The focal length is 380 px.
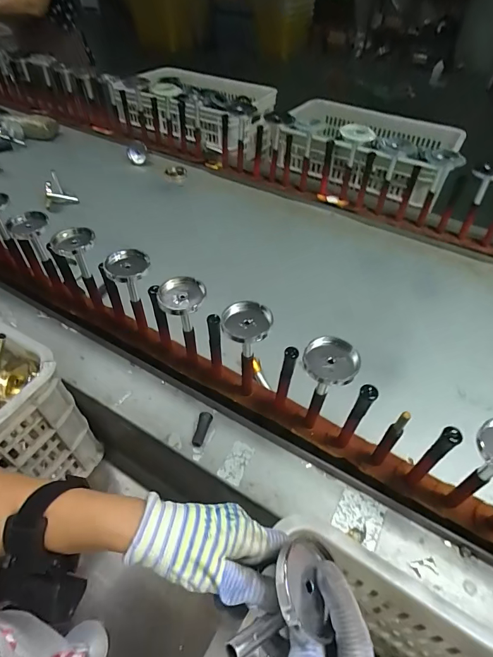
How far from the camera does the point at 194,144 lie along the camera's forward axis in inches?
60.07

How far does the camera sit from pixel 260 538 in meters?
0.298

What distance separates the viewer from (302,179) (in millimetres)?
1114

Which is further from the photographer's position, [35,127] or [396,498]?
[35,127]

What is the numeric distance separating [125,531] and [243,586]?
99 millimetres

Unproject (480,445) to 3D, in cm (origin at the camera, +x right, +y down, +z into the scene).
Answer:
(24.1, 12.0, 38.7)

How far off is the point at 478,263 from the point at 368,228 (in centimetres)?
29.5

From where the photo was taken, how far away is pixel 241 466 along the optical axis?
1.762ft

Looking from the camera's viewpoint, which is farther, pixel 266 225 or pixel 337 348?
pixel 266 225

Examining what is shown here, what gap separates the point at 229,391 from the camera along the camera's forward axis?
1.973 feet

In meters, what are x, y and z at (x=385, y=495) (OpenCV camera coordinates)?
(0.187, 0.225, 0.507)

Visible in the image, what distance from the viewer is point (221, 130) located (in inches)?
58.16

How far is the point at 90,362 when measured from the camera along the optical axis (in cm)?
66.8

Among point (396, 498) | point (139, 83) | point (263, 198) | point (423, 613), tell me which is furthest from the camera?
point (139, 83)

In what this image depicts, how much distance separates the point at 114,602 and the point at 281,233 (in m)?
1.069

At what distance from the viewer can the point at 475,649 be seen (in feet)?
1.103

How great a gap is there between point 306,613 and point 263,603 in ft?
0.106

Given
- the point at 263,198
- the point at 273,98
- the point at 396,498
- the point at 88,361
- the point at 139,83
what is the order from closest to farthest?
the point at 396,498 → the point at 88,361 → the point at 263,198 → the point at 139,83 → the point at 273,98

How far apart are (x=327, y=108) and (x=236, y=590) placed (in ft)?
6.070

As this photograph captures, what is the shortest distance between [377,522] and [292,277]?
984 millimetres

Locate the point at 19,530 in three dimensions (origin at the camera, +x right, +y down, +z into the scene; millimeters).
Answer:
(-178, 159, 296)

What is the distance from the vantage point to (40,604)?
300mm

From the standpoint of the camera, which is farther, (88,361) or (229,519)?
(88,361)
